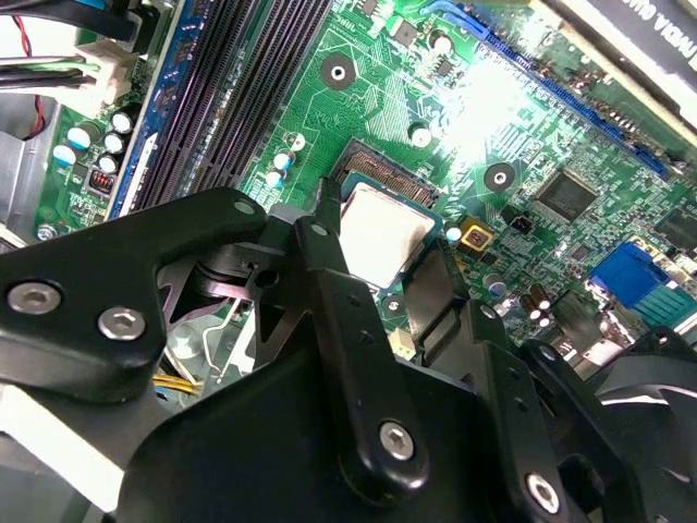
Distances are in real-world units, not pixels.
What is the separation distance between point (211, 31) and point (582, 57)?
110mm

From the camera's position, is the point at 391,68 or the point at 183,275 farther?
the point at 391,68

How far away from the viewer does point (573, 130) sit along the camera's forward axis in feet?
0.529

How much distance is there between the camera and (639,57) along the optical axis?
8.3cm

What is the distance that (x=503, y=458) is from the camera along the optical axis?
7.2cm

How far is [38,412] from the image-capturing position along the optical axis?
5.9cm

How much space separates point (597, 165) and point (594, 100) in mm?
56

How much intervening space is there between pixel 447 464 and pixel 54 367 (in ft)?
0.203

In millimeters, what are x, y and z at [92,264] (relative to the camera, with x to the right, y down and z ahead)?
(-42, 1, 71)

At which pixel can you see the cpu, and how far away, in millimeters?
(382,231), 148 millimeters

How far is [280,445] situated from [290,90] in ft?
0.411

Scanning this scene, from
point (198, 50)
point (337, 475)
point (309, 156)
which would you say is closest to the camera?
point (337, 475)

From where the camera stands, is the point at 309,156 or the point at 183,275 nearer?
the point at 183,275

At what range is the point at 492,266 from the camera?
7.61 inches

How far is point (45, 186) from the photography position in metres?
0.171

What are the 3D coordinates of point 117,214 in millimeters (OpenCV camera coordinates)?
(-79, -16, 148)

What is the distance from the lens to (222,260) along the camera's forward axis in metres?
0.103

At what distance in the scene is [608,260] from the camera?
19.0cm
